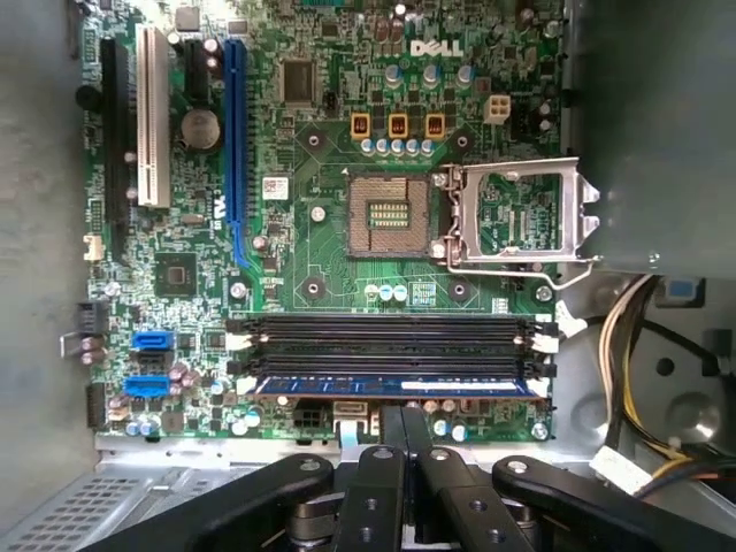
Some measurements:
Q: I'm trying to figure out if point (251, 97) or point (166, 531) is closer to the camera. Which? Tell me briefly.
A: Point (166, 531) sits closer.
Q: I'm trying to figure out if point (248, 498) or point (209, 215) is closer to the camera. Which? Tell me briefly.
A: Point (248, 498) sits closer.
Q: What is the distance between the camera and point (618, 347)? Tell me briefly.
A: The camera is 234 millimetres from point (618, 347).
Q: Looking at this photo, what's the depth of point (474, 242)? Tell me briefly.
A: The camera is 227 millimetres from point (474, 242).
